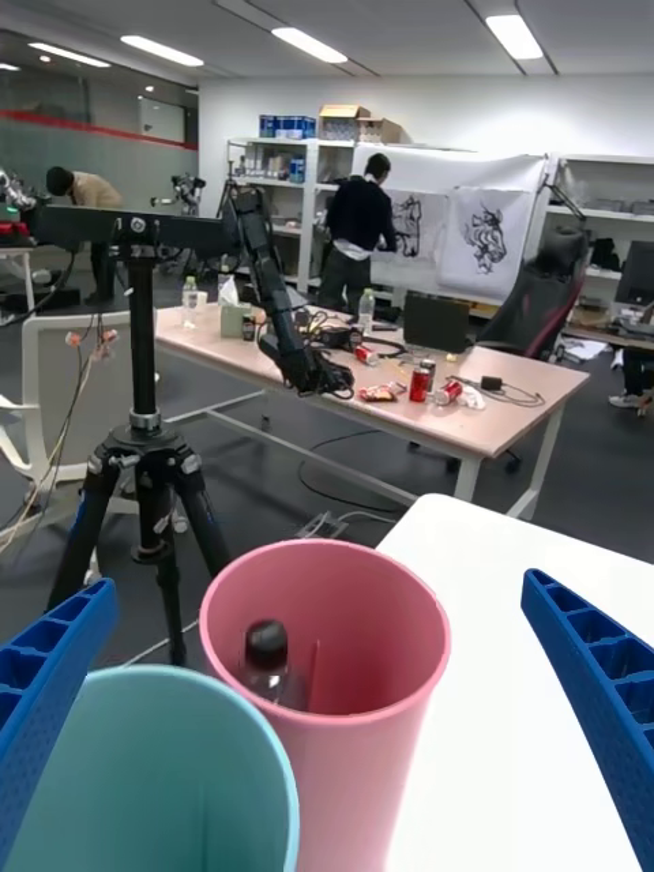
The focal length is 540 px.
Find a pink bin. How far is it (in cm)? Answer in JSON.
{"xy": [363, 736], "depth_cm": 28.7}
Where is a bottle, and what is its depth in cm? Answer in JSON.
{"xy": [267, 661], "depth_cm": 37.8}
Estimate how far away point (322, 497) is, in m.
2.562
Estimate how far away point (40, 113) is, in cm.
635.5
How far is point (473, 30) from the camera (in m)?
5.040
